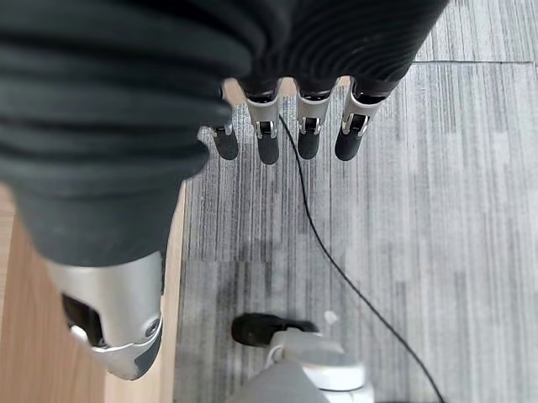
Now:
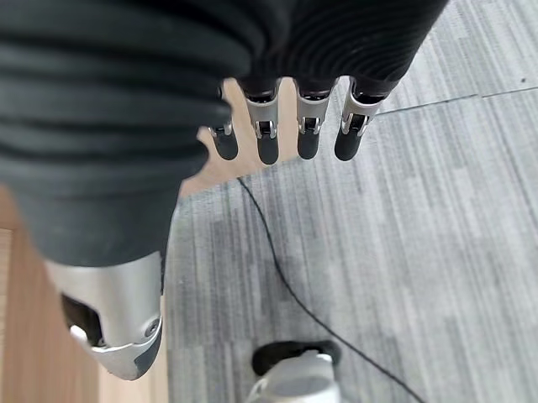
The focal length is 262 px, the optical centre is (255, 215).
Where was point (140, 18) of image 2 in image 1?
on the gripper
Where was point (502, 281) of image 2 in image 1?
[515, 244]
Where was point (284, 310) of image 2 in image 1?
[301, 240]
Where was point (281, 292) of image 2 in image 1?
[300, 224]
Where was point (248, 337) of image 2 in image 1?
[261, 261]
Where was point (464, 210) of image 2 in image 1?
[495, 172]
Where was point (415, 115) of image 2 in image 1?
[468, 71]
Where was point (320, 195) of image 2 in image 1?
hidden
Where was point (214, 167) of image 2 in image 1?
hidden
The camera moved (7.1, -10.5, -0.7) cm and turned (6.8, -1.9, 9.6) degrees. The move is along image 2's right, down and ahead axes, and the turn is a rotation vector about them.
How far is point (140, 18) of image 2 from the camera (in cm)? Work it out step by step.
In image 1: it moves with the camera, so can't triangulate
Estimated depth ~ 4.0 cm
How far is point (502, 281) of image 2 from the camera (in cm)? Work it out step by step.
In image 1: (515, 244)
Lens distortion: small
With the camera's turn undone = (515, 244) rotated by (-6.8, 1.9, -9.6) degrees = (540, 230)
Shift in y = 230 - 281 = -51 px
Pixels from centre = 230 - 215 = 15 px
Depth = (focal length * move down - pixels from centre * move ahead) / shift = (262 * (-10.5) - 15 * (-0.7)) / (-51) = (-2751 - (-10.5)) / (-51) = -2740.5 / (-51) = 53.7 cm
